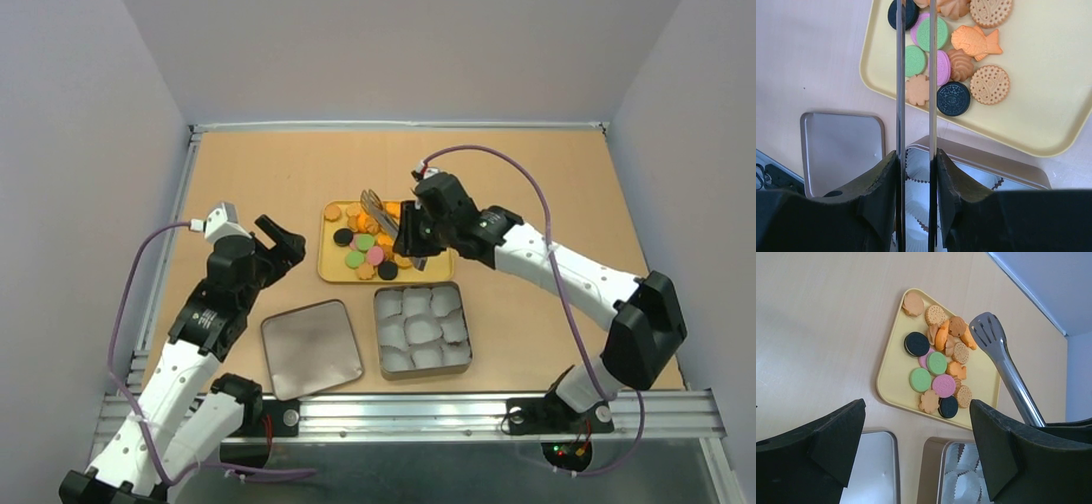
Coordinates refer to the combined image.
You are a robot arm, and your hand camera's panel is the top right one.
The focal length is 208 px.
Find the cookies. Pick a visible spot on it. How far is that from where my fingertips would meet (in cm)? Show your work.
Where the fingertips would meet: at (917, 154), depth ≈ 14.9 cm
Cookies: at (989, 84), depth ≈ 25.7 cm
Ahead = object depth − fingertip depth = 25.7 − 14.9 = 10.8 cm
Right of the fingertips ≈ 8.6 cm
Down from the fingertips ≈ -7.3 cm
Straight-line distance = √(ahead² + right² + down²) = √(10.8² + 8.6² + (-7.3)²) = 15.6 cm
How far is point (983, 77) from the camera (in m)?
0.26
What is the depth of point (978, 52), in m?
0.25
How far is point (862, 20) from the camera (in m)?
0.32
